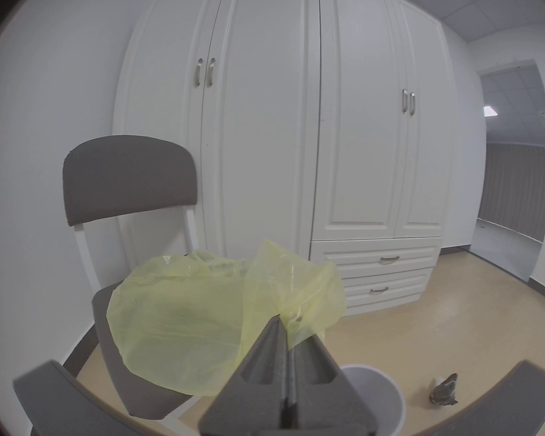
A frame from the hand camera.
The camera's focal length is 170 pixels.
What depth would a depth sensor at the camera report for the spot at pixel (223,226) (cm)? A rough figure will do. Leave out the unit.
62
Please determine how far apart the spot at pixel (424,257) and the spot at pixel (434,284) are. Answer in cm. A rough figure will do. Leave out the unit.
58
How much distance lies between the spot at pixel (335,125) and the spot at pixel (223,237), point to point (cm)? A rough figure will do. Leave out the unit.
57
